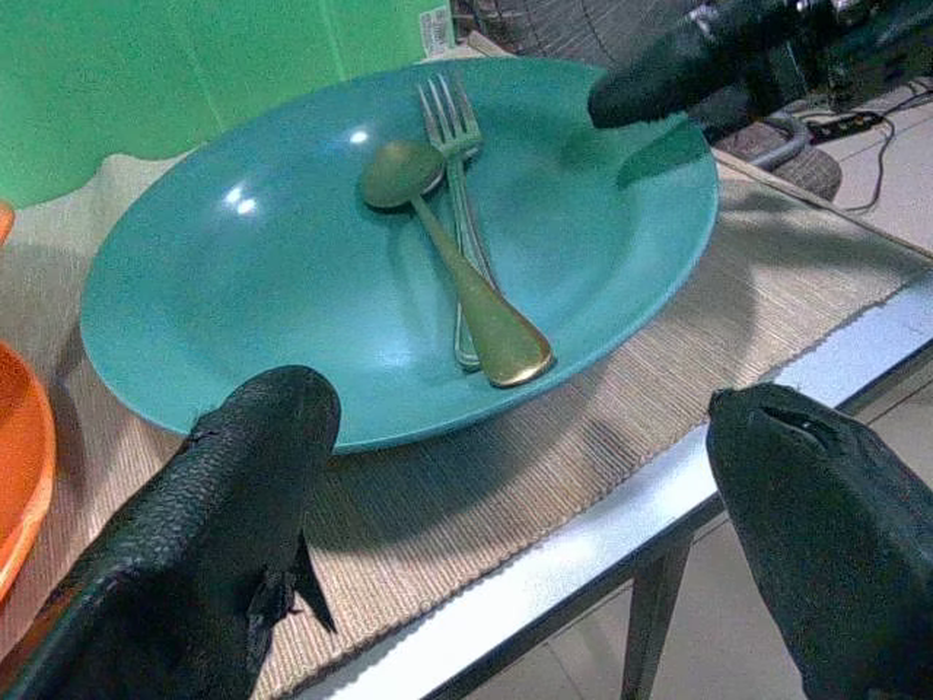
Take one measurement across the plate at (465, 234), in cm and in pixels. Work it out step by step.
Real span: about 20.2 cm
Endpoints: (87, 353), (711, 158)
Span in the image = sqrt((711 - 87)^2 + (353 - 158)^2) = 654 px
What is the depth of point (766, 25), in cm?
17.3
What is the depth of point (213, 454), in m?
0.07
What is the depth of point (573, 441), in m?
0.18
